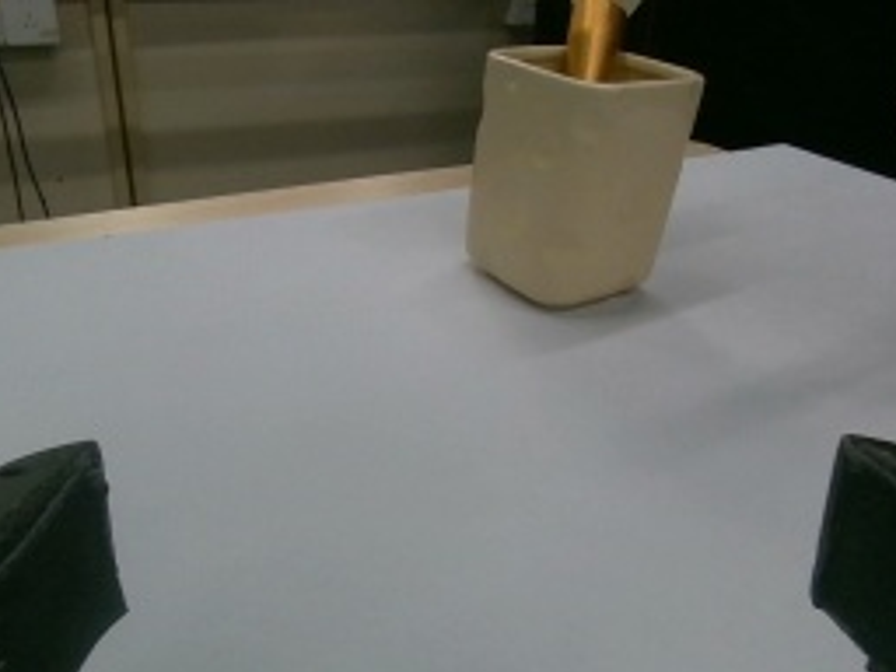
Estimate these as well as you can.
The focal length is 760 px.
Query: Determine whether the cream square cup is wider than 19 cm.
Result: no
Query: How much distance separates the camera from the cream square cup? Answer in a sentence.
Result: The range from the camera to the cream square cup is 32.6 cm.
